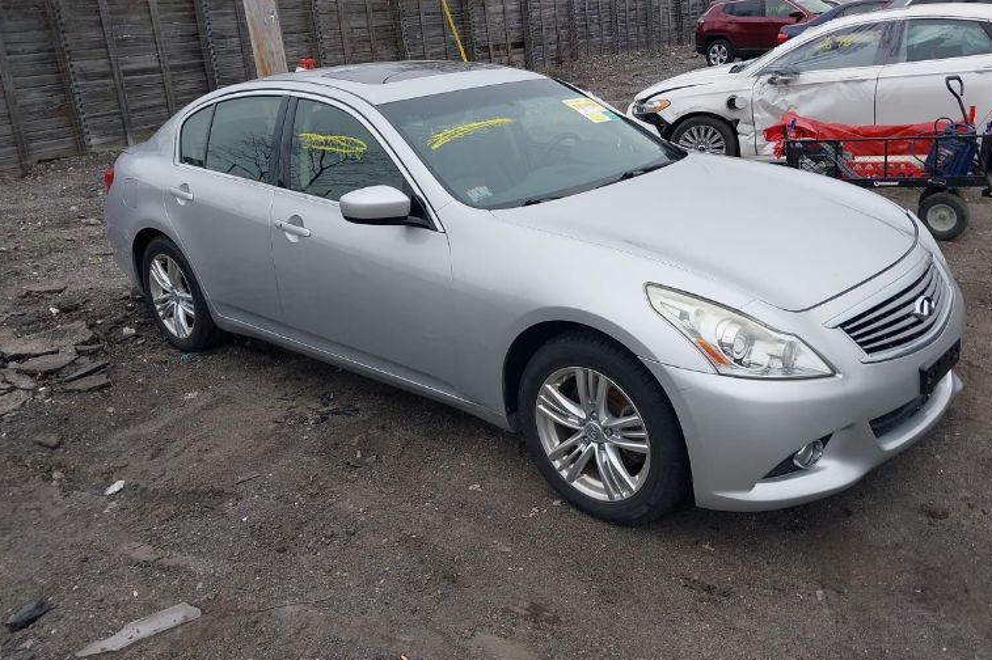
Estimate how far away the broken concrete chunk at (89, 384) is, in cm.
512.9
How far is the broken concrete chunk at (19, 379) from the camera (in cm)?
516.0
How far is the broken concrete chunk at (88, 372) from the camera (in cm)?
528.1
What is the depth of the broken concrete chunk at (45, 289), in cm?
668.2
